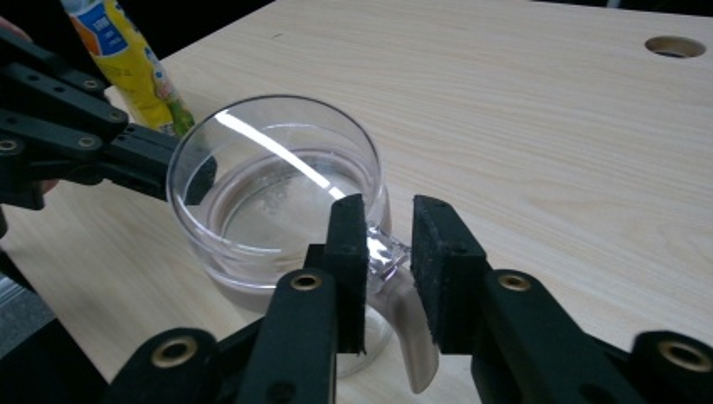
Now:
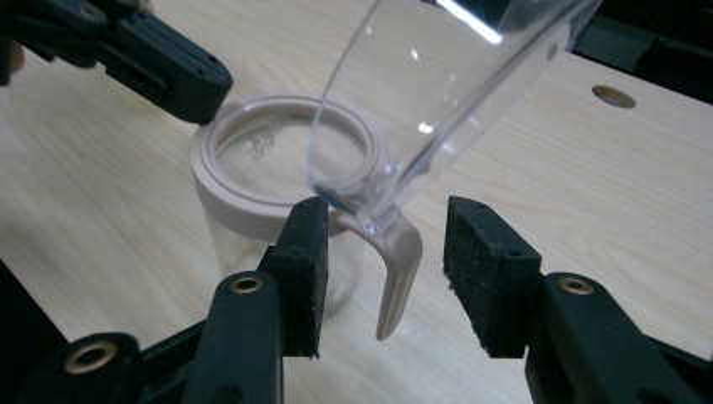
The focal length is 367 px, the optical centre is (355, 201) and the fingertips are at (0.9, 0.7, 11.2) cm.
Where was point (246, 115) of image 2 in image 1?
[243, 181]
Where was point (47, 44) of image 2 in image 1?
[62, 176]
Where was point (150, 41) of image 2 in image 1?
[139, 150]
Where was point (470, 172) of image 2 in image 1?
[508, 174]
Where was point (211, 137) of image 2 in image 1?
[211, 211]
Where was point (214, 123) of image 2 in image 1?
[213, 198]
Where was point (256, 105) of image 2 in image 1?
[257, 167]
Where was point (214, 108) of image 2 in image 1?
[204, 190]
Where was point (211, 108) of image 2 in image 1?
[200, 192]
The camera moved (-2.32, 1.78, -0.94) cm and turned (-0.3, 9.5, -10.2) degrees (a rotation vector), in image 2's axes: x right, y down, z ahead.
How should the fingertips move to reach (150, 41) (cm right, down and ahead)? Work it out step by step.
Match in image 1: (139, 150)
Lens distortion: small
Corrected for the turn = (139, 150) rotated by (0.3, -9.5, 10.2) degrees = (62, 94)
Shift in x = 62 - 150 = -88 px
Pixels from centre = 62 - 355 = -293 px
Depth = (focal length · move right - pixels from centre · move ahead) / shift = (367 · (-2.32) - (-293) · (-0.94)) / (-88) = (-851.44 - 275.42) / (-88) = -1126.86 / (-88) = 12.8 cm
Right of the camera = (x - centre x) · depth / focal length = (150 - 355) · 12.8 / 367 = -7.1 cm
Down from the camera = (y - centre y) · depth / focal length = (41 - 201) · 12.8 / 367 = -5.6 cm
From the fingertips = (right, down, depth) - fingertips = (-7.1, -5.6, 12.8) - (0.9, 0.7, 11.2) = (-8.0, -6.3, 1.6) cm
Between the fingers? no
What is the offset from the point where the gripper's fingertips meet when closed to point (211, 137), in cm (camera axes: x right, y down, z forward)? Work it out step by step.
Match in image 1: (211, 211)
Lens distortion: small
Corrected for the turn = (211, 211) rotated by (0.3, -9.5, 10.2) degrees = (136, 176)
Shift in x = 136 - 211 = -75 px
Pixels from centre = 136 - 355 = -219 px
Depth = (focal length · move right - pixels from centre · move ahead) / shift = (367 · (-2.32) - (-219) · (-0.94)) / (-75) = (-851.44 - 205.86) / (-75) = -1057.3 / (-75) = 14.1 cm
Right of the camera = (x - centre x) · depth / focal length = (211 - 355) · 14.1 / 367 = -5.5 cm
Down from the camera = (y - centre y) · depth / focal length = (137 - 201) · 14.1 / 367 = -2.5 cm
From the fingertips = (right, down, depth) - fingertips = (-5.5, -2.5, 14.1) - (0.9, 0.7, 11.2) = (-6.4, -3.2, 2.9) cm
Between the fingers? no
